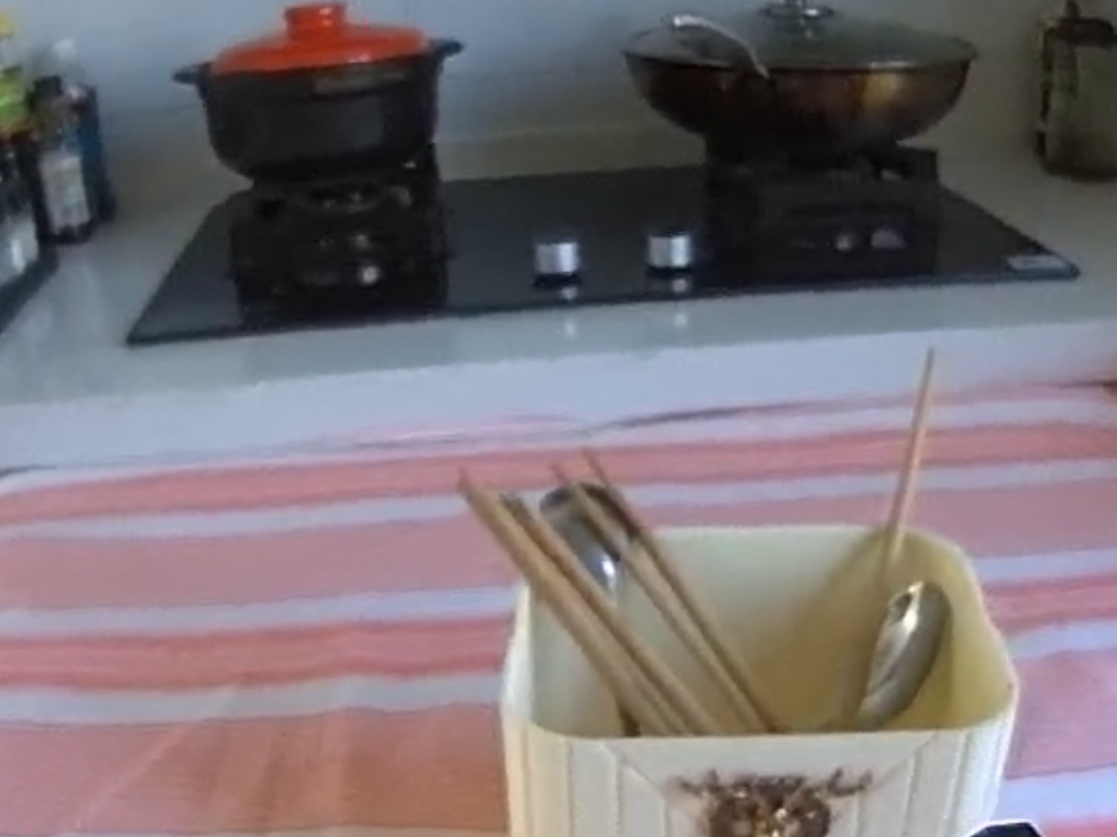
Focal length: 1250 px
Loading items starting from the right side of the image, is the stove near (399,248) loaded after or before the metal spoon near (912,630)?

after

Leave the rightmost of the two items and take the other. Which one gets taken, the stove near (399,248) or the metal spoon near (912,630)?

the stove

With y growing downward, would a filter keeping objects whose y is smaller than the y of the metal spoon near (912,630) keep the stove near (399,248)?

yes

